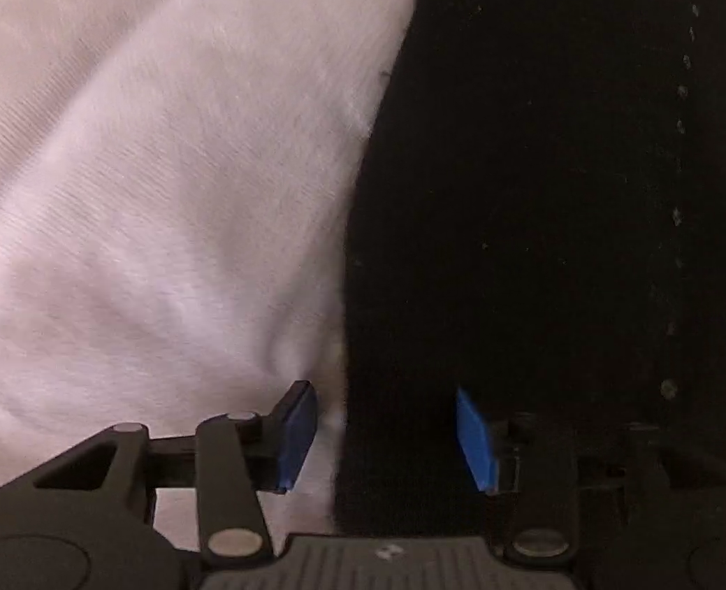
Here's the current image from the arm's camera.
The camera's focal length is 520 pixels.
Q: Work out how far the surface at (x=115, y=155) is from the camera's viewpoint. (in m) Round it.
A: Approximately 0.15 meters.
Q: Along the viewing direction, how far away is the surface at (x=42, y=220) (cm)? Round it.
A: It's about 14 centimeters away.
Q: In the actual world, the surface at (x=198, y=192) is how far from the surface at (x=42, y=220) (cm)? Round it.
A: Roughly 5 centimeters in a straight line.
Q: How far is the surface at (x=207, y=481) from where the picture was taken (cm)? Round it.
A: It's roughly 8 centimeters from the lens.
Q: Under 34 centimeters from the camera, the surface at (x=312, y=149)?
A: yes
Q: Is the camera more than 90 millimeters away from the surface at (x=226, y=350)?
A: yes
